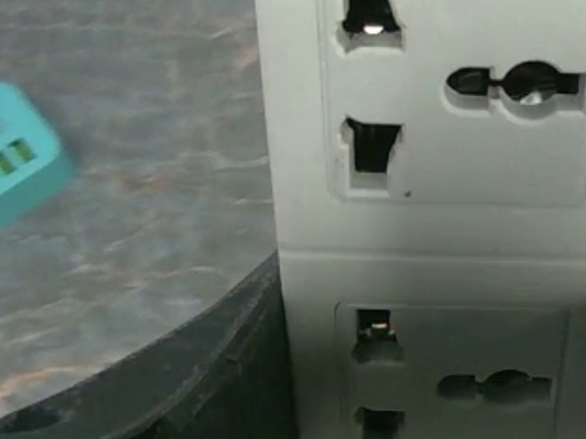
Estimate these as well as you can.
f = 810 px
Say the depth of point (96, 173). In cm, please. Answer: 42.2 cm.
Which is farther from the spot the photo was taken from, point (481, 147) or point (107, 160)? Answer: Point (107, 160).
How far are point (107, 160) and point (96, 173) from each other (cm)? Answer: 0.8 cm.
Find the depth of point (68, 374). In cm, please. Answer: 39.4 cm.
